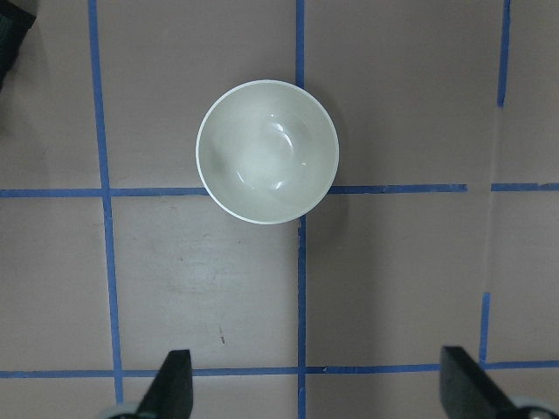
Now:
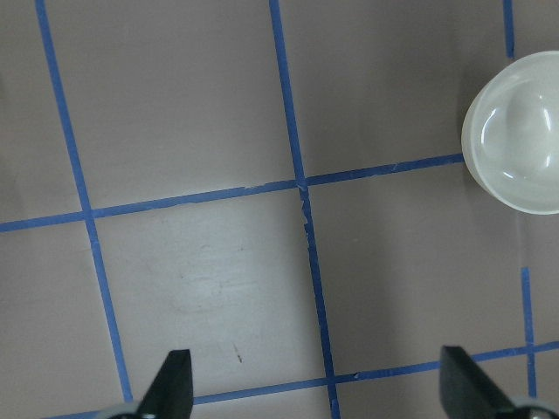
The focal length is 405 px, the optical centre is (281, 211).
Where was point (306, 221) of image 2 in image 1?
[300, 225]
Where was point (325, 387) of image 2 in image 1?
[295, 375]
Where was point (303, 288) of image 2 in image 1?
[289, 284]
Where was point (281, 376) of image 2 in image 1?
[258, 361]
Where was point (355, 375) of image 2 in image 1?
[324, 369]
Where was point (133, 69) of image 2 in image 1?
[165, 69]
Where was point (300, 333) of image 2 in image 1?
[281, 324]
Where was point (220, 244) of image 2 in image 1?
[220, 235]
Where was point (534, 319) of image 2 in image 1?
[489, 339]
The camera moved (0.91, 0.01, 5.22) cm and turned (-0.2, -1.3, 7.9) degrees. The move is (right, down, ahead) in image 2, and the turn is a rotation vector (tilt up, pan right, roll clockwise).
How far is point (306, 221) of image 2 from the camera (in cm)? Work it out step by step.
Same point in image 1: (300, 225)
Lens distortion: small
Corrected for the turn = (300, 225) rotated by (0.2, 1.3, -7.9) degrees = (311, 220)
Parallax in x = 311 - 306 = 5 px, too small to triangulate
Depth: about 45.3 cm
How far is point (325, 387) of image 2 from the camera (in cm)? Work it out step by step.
Same point in image 1: (295, 375)
Lens distortion: small
Corrected for the turn = (295, 375) rotated by (0.2, 1.3, -7.9) degrees = (326, 370)
Parallax in y = 370 - 387 = -17 px
Pixels from centre = 370 - 211 = 159 px
Depth = (focal length * move down - pixels from centre * move ahead) / parallax = (405 * 0.01 - 159 * 5.22) / (-17) = (4.05 - 829.98) / (-17) = -825.93 / (-17) = 48.6 cm
